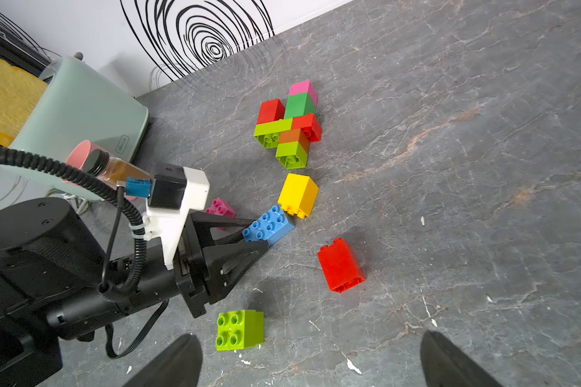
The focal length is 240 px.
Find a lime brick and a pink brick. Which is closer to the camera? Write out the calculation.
Lime brick: at (240, 329), depth ≈ 22.4 cm
Pink brick: at (221, 207), depth ≈ 34.5 cm
Compare the depths: 22.4 < 34.5
Closer to the camera: lime brick
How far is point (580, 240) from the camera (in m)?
0.190
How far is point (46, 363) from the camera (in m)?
0.196
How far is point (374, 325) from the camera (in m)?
0.231
